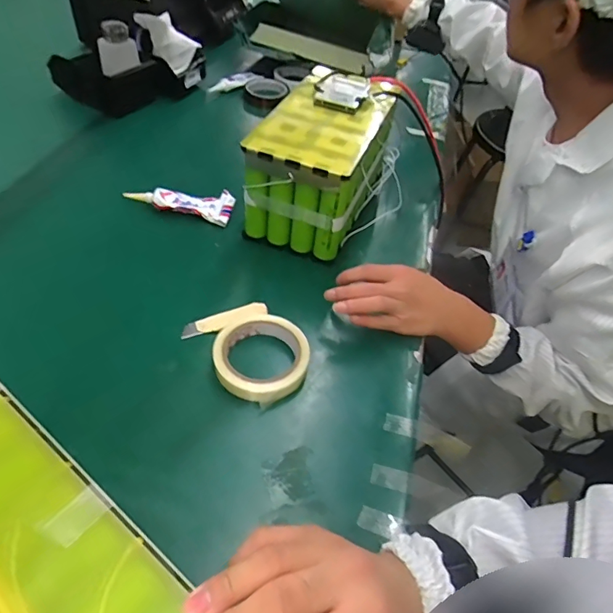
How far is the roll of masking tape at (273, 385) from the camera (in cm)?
51.6
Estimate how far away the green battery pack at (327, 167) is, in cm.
68.2
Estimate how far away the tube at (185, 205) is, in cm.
68.9
